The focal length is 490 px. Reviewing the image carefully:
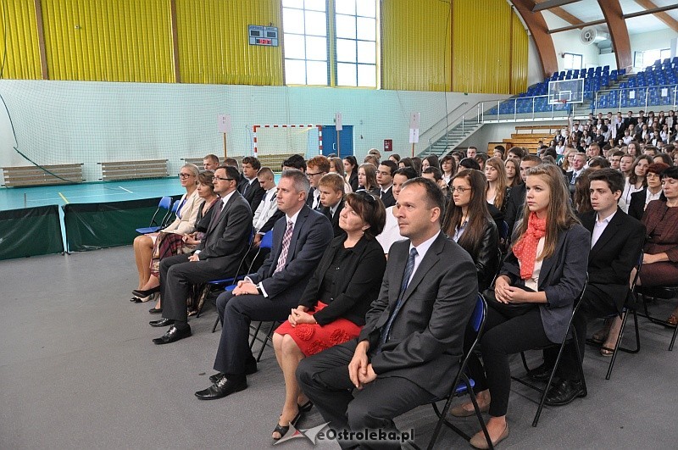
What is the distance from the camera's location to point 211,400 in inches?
129

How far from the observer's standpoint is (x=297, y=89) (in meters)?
18.3

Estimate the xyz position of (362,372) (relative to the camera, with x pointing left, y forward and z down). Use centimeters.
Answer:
(-11, 232, 69)

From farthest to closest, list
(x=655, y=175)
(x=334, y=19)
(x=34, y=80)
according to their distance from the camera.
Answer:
1. (x=334, y=19)
2. (x=34, y=80)
3. (x=655, y=175)

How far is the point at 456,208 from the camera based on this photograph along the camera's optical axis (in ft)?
11.9

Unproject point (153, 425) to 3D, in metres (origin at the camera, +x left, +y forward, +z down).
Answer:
(1.12, 2.99, 1.22)

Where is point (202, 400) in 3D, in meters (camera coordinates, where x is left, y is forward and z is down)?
(0.90, 3.27, 1.17)

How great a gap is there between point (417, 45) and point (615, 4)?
27.9 feet

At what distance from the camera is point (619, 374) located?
345cm

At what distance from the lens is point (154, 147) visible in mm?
16797

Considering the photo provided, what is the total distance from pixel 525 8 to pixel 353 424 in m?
24.4

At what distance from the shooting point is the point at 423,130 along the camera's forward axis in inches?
852

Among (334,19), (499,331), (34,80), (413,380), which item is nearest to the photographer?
(413,380)

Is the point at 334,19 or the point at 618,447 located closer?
the point at 618,447

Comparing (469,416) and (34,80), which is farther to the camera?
(34,80)

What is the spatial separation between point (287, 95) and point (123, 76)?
18.3 ft

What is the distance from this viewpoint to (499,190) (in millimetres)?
4969

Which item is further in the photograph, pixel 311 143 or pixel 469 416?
pixel 311 143

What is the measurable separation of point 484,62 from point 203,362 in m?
21.8

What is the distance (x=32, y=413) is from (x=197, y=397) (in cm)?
102

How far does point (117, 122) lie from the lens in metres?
16.1

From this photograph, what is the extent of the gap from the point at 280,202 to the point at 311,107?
51.5 feet

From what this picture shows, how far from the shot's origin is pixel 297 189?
11.9ft
